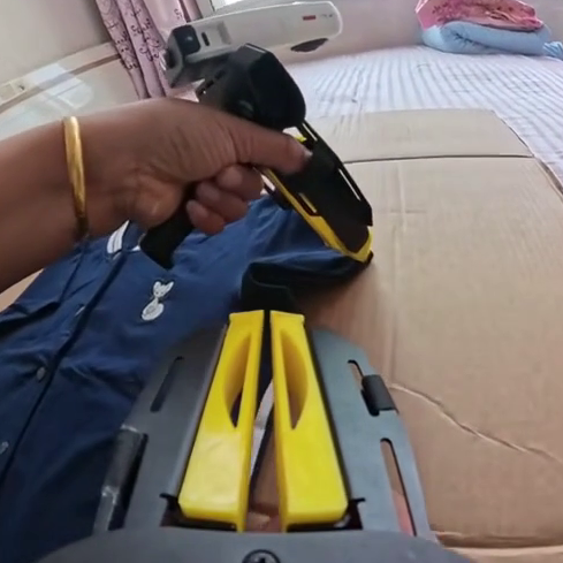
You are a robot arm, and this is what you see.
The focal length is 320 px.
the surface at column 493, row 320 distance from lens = 38.2 cm.
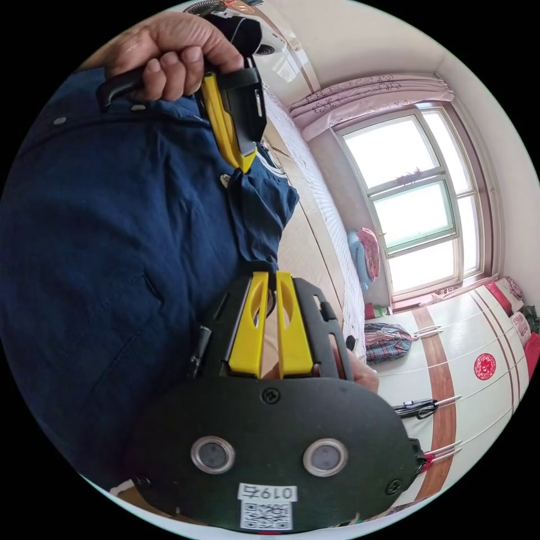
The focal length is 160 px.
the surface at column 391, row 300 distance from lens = 328.1 cm.
